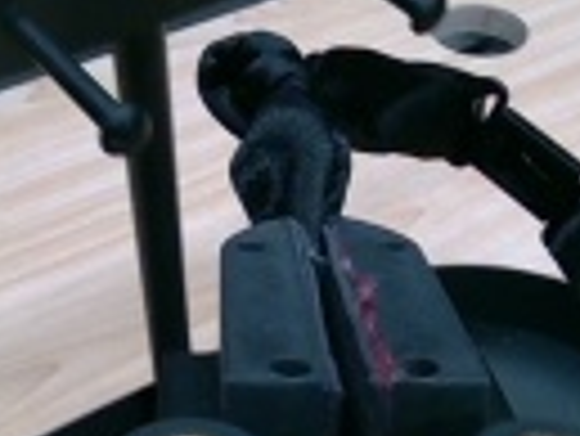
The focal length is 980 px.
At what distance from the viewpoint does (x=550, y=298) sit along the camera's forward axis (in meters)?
0.344

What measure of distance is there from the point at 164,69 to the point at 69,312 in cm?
18.3

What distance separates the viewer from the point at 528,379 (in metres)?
0.342

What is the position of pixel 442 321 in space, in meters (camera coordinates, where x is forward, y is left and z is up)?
(0.087, -0.013, -0.009)

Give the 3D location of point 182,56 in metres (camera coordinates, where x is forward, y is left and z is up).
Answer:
(0.495, 0.056, 0.082)

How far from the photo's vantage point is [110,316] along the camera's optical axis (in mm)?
365

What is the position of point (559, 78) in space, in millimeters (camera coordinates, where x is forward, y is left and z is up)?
(480, -128, 66)

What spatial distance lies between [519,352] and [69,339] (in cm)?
16.3

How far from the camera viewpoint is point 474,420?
7.8cm

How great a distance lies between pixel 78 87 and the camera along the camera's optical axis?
6.03 inches

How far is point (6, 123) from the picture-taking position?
451mm

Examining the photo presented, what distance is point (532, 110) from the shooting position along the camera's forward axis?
1.514 feet

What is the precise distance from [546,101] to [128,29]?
1.042 ft

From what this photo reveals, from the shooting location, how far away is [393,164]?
0.431 m

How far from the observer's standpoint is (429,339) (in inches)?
3.30
